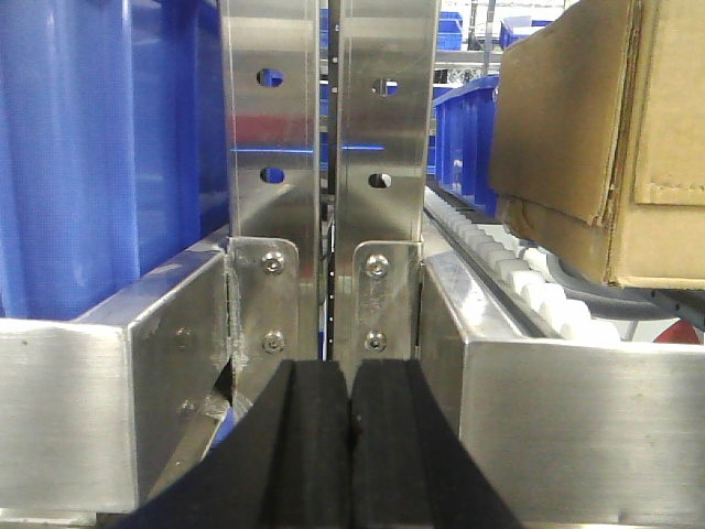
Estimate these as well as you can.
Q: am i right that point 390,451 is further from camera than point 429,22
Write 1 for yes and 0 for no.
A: 0
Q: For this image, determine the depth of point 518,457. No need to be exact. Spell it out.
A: one hundred seventy-three millimetres
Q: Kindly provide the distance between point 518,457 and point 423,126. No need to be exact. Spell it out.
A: one hundred sixty-eight millimetres
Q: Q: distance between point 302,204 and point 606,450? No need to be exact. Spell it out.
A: one hundred sixty-four millimetres
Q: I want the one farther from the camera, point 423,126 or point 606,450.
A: point 423,126
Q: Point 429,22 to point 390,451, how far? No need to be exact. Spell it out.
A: two hundred thirty-four millimetres
